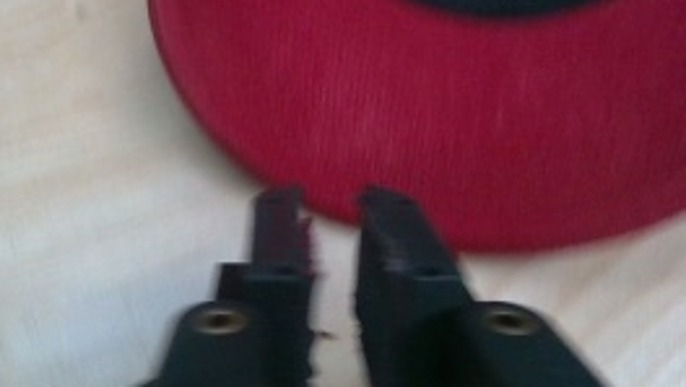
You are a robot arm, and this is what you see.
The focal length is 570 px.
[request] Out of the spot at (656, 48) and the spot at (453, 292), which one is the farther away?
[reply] spot at (656, 48)
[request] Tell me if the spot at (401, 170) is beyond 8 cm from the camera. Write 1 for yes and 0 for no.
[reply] 1
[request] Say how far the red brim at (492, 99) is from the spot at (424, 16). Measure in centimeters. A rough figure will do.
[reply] 4
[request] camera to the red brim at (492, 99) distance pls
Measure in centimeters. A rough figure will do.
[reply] 18
